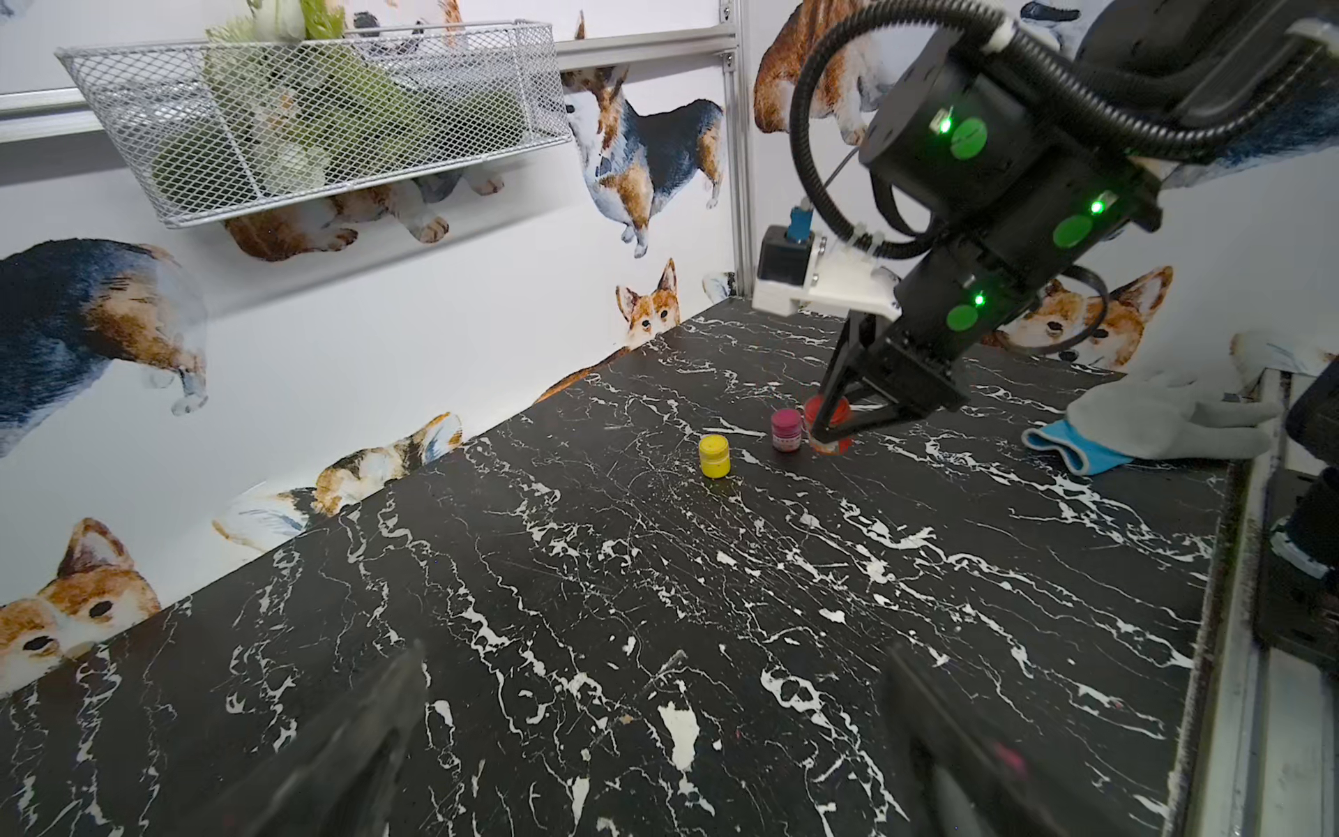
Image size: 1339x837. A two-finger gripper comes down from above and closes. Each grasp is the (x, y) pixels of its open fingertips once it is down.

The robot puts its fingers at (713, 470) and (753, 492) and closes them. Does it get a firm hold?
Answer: No

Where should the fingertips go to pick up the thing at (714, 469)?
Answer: [[693, 466], [739, 465]]

